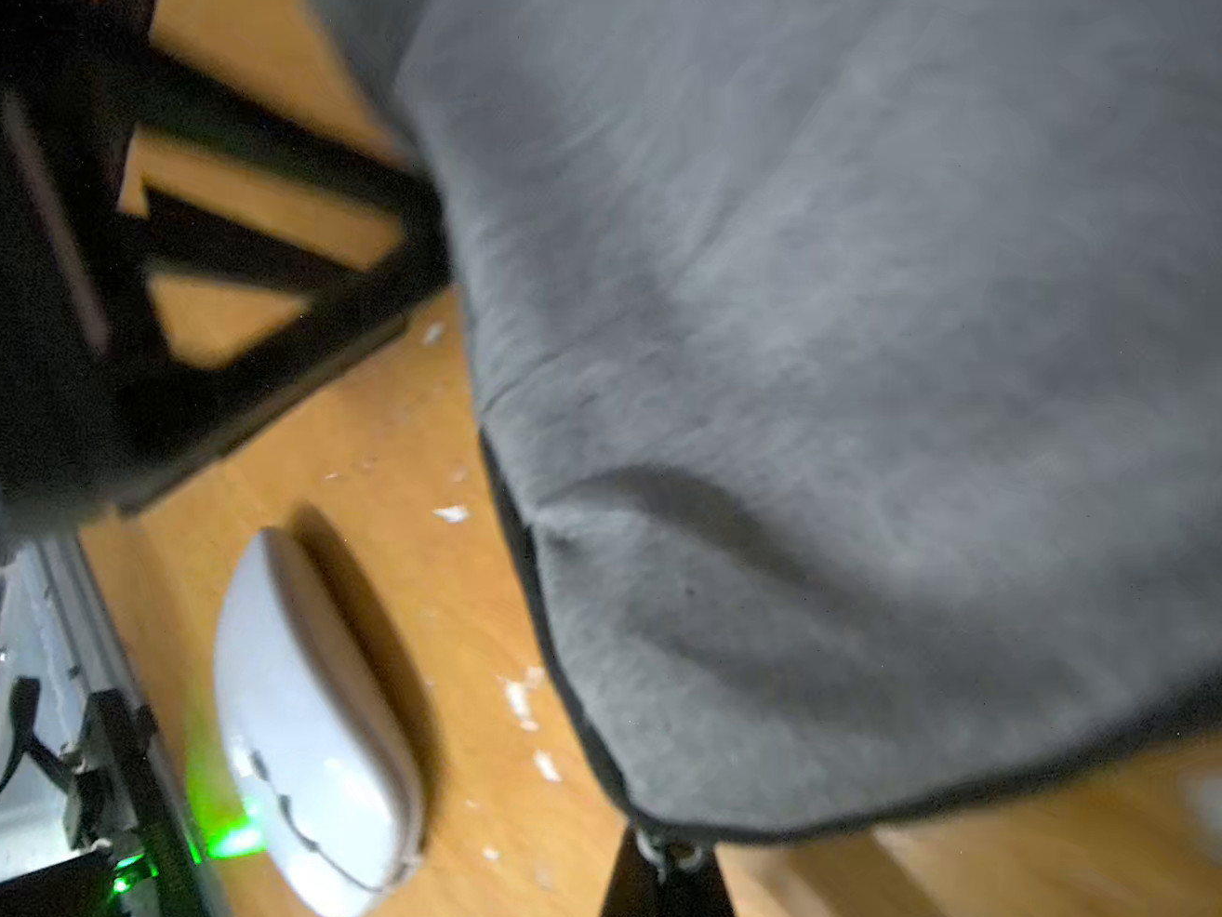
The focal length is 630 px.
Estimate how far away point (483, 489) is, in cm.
14.9
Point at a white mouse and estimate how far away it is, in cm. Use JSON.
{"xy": [322, 764], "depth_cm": 15.4}
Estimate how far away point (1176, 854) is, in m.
0.076
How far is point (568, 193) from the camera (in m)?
0.099
